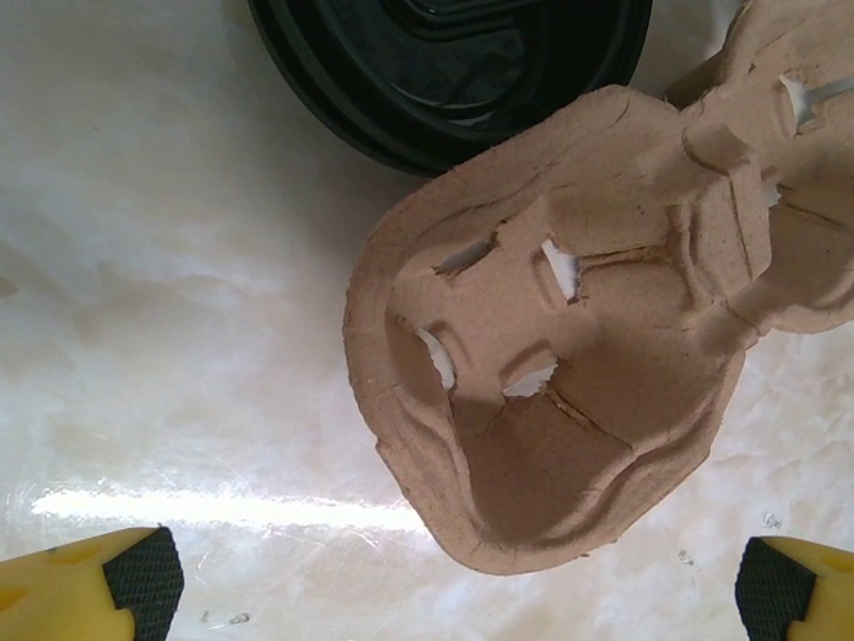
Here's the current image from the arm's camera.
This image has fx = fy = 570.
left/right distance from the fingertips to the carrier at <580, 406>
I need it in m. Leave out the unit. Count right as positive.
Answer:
0.037
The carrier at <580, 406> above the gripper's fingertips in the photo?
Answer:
yes
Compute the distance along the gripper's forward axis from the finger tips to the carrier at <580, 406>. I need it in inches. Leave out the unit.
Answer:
3.2
